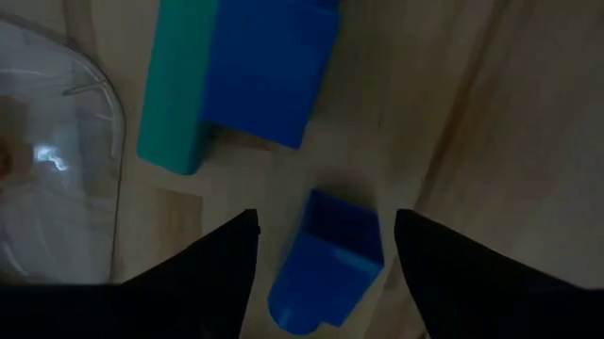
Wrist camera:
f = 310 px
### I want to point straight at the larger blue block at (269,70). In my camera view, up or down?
up

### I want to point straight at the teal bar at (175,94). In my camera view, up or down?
up

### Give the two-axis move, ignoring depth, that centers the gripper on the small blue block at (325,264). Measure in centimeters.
left 0.3, then down 0.8

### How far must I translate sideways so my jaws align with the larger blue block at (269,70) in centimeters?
left 1.9

